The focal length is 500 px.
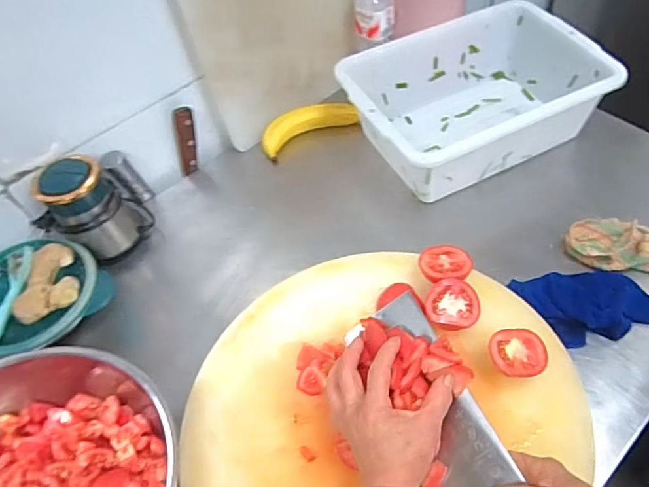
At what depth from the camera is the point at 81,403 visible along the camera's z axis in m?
0.608

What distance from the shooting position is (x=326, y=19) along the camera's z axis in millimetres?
909

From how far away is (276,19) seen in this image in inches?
33.24

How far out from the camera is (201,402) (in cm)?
58.9

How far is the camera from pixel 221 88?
86.6 centimetres

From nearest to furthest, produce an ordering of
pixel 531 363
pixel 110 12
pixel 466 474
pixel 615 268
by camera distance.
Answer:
pixel 466 474, pixel 531 363, pixel 615 268, pixel 110 12

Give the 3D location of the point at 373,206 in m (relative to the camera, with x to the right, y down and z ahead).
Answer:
(0.087, -0.058, 0.845)

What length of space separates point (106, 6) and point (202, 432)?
1.863 feet

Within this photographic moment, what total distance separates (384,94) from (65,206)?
529 mm

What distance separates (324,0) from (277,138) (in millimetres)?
234

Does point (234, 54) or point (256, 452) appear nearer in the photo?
point (256, 452)

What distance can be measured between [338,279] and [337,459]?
236 mm

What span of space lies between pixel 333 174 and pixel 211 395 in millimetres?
453

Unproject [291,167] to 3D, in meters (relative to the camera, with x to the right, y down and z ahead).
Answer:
(-0.051, -0.126, 0.908)

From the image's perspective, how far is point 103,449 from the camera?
566 millimetres

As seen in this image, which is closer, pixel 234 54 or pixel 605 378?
pixel 605 378

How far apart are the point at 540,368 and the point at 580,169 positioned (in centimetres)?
46.4

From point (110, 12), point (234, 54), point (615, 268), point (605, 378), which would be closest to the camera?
point (605, 378)

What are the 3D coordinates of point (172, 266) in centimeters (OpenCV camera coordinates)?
(-23.6, 4.1, 83.6)

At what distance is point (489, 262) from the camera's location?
2.318 feet

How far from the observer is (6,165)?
2.472 feet

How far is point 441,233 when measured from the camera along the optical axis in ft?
2.546
